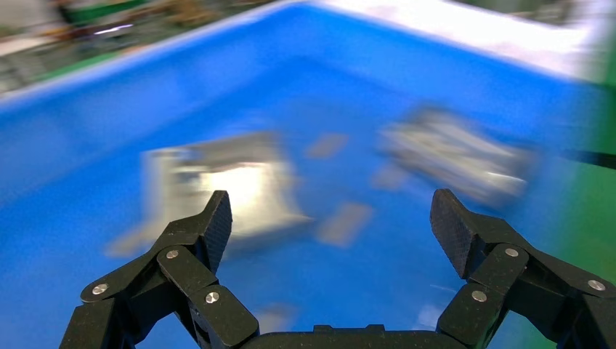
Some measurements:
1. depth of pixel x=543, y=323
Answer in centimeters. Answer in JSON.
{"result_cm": 10.1}
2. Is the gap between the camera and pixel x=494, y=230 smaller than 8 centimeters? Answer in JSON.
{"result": false}
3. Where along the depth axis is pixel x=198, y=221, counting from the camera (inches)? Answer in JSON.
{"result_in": 5.0}
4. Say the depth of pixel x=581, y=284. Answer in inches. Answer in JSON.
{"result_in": 3.6}
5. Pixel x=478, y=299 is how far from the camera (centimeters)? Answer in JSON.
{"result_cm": 8.3}
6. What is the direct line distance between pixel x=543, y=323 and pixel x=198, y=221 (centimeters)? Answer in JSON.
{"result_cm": 12.7}
